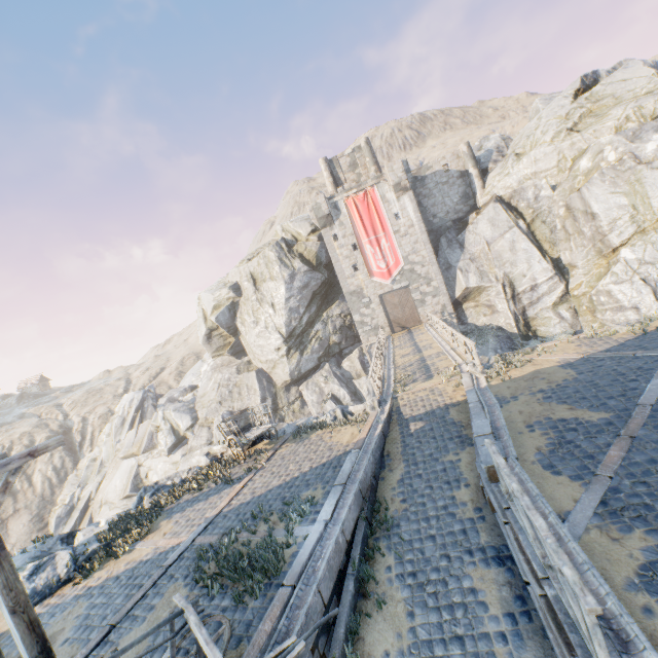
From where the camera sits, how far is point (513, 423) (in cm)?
880

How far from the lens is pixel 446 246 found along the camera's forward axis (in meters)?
32.0

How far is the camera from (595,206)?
73.3ft

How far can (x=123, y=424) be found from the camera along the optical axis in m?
39.3

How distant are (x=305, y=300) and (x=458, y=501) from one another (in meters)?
26.6

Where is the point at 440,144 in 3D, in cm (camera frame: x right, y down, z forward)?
(2509, -4151, 7400)

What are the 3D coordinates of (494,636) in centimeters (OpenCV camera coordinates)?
(276, 514, 550)

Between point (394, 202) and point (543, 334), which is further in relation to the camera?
point (394, 202)

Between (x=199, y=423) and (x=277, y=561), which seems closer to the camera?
(x=277, y=561)

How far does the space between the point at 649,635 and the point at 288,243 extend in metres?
35.6

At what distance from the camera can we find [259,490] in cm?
1030

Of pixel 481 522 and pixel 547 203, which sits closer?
pixel 481 522

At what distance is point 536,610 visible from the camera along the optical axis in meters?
5.56

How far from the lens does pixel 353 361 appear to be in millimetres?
33531

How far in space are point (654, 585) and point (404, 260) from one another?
2844cm

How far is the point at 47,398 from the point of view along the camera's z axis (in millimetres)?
65625

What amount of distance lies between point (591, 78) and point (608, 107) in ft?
24.6

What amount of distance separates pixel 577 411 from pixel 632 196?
68.1 ft

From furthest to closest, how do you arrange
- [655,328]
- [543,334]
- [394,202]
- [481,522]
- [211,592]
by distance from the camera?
[394,202]
[543,334]
[655,328]
[481,522]
[211,592]

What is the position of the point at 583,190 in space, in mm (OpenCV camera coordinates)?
(17898, -9726, 23141)

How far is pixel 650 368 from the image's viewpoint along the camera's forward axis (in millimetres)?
8977

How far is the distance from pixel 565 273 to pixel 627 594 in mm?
26775

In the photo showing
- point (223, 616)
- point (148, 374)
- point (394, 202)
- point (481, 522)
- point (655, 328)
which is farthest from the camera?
point (148, 374)
